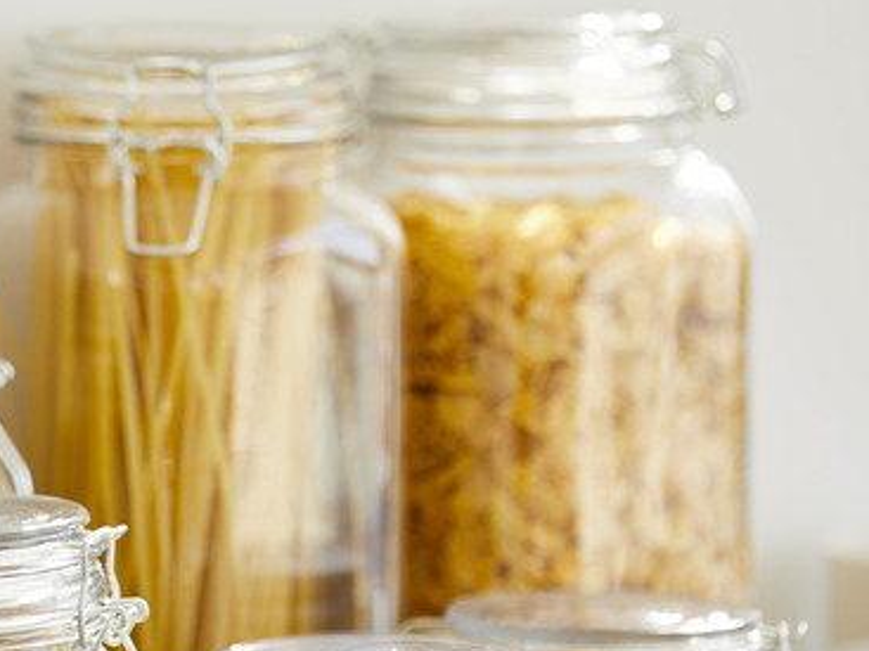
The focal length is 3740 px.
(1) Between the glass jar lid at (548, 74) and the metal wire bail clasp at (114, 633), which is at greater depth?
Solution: The glass jar lid.
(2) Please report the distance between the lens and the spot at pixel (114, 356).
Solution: 39.7 inches.
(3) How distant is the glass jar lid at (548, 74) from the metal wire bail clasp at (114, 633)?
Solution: 10.6 inches.
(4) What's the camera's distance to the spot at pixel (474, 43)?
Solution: 42.4 inches.
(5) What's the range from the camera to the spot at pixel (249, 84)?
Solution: 40.0 inches.
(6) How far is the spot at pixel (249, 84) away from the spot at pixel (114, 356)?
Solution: 3.3 inches.
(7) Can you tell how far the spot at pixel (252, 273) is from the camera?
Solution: 39.9 inches.
